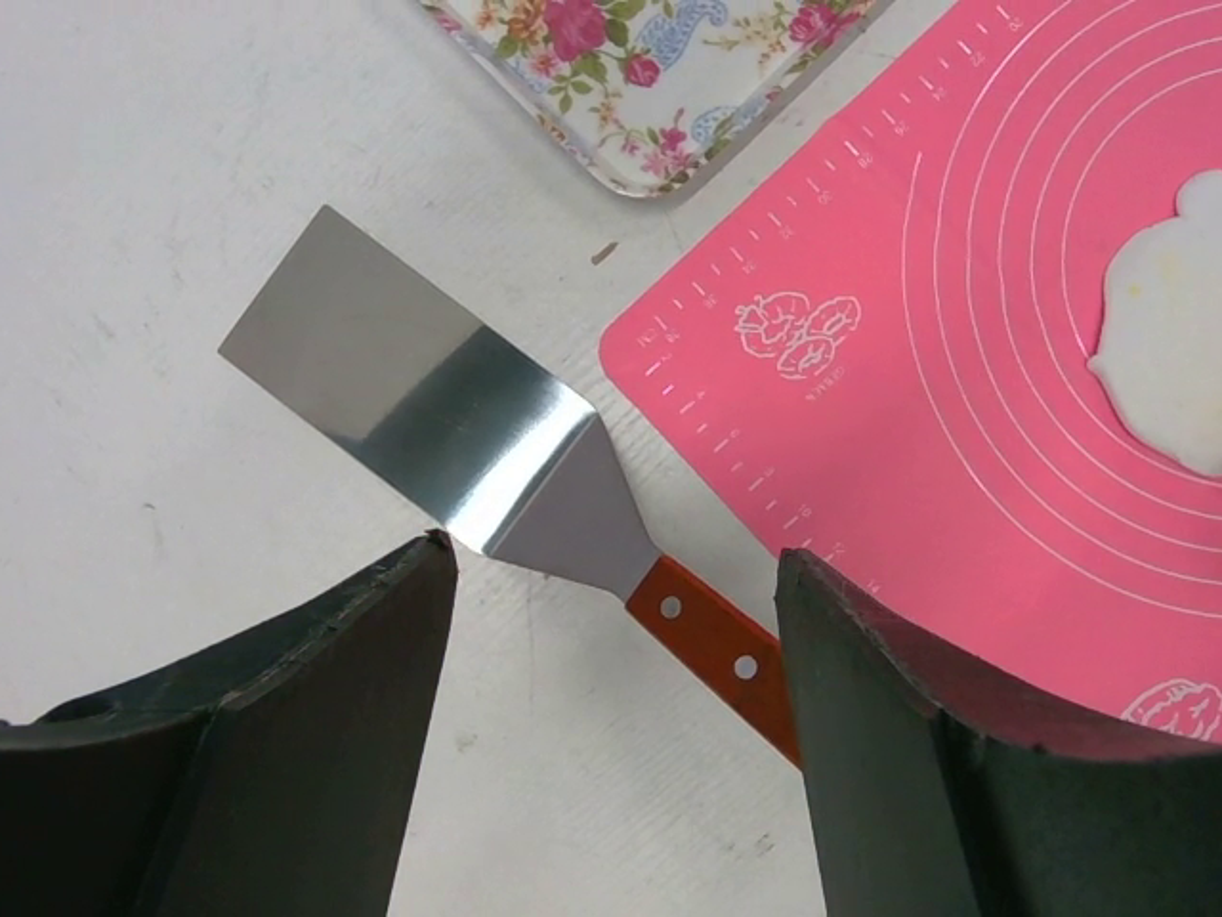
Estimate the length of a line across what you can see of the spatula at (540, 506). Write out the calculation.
Actual span ~ 6.3 cm
Endpoints: (501, 559), (602, 427)
Apparent span = sqrt((602 - 501)**2 + (559 - 427)**2) = 166 px
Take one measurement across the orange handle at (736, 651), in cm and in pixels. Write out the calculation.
Actual span ~ 2.3 cm
Endpoints: (706, 685), (759, 627)
Apparent span = sqrt((759 - 706)**2 + (685 - 627)**2) = 79 px
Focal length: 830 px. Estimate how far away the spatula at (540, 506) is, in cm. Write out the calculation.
Depth = focal length * actual span / apparent span = 830 * 6.3 / 166 = 31.5 cm
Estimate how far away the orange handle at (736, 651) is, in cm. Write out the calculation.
Depth = focal length * actual span / apparent span = 830 * 2.3 / 79 = 24.2 cm
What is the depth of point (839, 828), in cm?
10.3
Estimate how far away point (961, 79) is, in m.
0.31
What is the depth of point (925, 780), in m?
0.07
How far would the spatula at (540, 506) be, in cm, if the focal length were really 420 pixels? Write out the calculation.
Depth = focal length * actual span / apparent span = 420 * 6.3 / 166 = 15.9 cm
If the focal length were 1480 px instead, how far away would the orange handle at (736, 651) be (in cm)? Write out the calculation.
Depth = focal length * actual span / apparent span = 1480 * 2.3 / 79 = 43.1 cm
